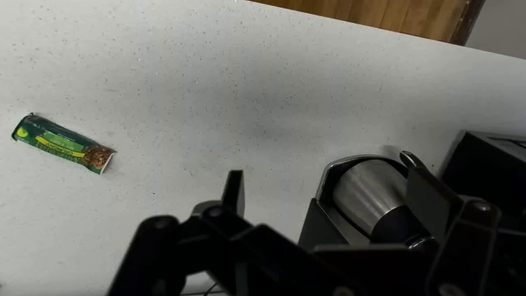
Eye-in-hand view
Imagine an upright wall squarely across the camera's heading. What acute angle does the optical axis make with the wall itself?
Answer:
Approximately 31°
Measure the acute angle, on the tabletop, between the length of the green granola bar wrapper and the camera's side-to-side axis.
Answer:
Approximately 41°
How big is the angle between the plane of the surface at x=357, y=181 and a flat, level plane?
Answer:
Approximately 83°
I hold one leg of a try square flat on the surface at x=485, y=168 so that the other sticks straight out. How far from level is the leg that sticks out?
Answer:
Approximately 4°
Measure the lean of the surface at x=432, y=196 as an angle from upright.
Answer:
Approximately 15°
